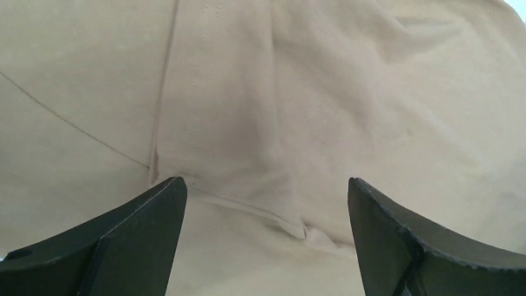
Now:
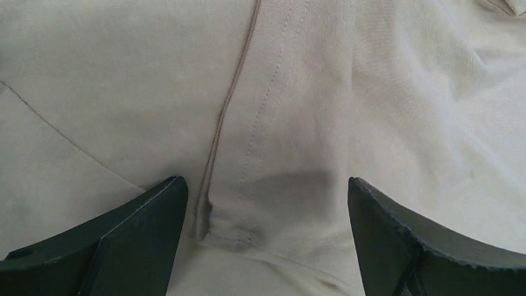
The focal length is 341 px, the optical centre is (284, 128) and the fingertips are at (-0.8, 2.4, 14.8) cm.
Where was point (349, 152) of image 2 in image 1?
[280, 109]
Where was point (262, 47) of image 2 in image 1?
[188, 21]
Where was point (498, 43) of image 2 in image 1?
[426, 11]
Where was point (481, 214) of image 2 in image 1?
[422, 169]
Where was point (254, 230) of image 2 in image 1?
[198, 176]
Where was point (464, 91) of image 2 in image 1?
[392, 55]
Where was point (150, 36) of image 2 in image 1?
[93, 14]
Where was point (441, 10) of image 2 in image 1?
out of view
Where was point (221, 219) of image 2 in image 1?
[169, 168]
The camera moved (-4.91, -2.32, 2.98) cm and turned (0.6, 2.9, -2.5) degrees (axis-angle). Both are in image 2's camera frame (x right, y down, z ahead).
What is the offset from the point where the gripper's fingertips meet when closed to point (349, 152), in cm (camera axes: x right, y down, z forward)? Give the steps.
Match in image 1: (280, 109)
Lens distortion: small
Corrected for the turn = (280, 109) rotated by (-0.6, -2.9, 2.5) degrees = (263, 112)
Parallax in x = 263 − 349 = -86 px
Pixels from centre = 263 − 284 = -21 px
Depth = (focal length × move right − pixels from centre × move ahead) ÷ parallax = (341 × (-4.91) − (-21) × 2.98) ÷ (-86) = (-1674.31 − (-62.58)) ÷ (-86) = -1611.73 ÷ (-86) = 18.7 cm
Right of the camera = (x − centre x) × depth ÷ focal length = (349 − 284) × 18.7 ÷ 341 = 3.6 cm
Down from the camera = (y − centre y) × depth ÷ focal length = (152 − 128) × 18.7 ÷ 341 = 1.3 cm
Offset = (right, down, depth) − fingertips = (3.6, 1.3, 18.7) − (-0.8, 2.4, 14.8) = (4.4, -1.1, 3.9) cm
Is that point where the fingertips would close? no
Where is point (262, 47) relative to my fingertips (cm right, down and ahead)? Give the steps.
Match in image 1: (188, 21)
Lens distortion: small
Corrected for the turn = (188, 21) rotated by (-0.6, -2.9, 2.5) degrees = (174, 19)
Parallax in x = 174 − 262 = -88 px
Pixels from centre = 174 − 284 = -110 px
Depth = (focal length × move right − pixels from centre × move ahead) ÷ parallax = (341 × (-4.91) − (-110) × 2.98) ÷ (-88) = (-1674.31 − (-327.8)) ÷ (-88) = -1346.51 ÷ (-88) = 15.3 cm
Right of the camera = (x − centre x) × depth ÷ focal length = (262 − 284) × 15.3 ÷ 341 = -1.0 cm
Down from the camera = (y − centre y) × depth ÷ focal length = (47 − 128) × 15.3 ÷ 341 = -3.6 cm
Offset = (right, down, depth) − fingertips = (-1.0, -3.6, 15.3) − (-0.8, 2.4, 14.8) = (-0.2, -6.0, 0.5) cm
Is that point where the fingertips would close? no
